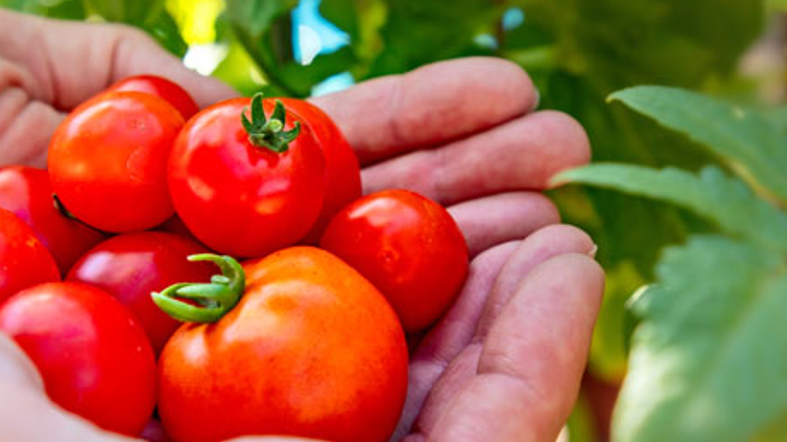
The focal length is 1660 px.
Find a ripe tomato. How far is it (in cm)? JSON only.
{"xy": [290, 360], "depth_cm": 46.3}
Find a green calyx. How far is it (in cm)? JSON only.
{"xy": [204, 292], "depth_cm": 46.4}
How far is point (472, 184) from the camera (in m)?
0.614
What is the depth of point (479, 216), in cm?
59.7
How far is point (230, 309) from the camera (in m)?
0.477
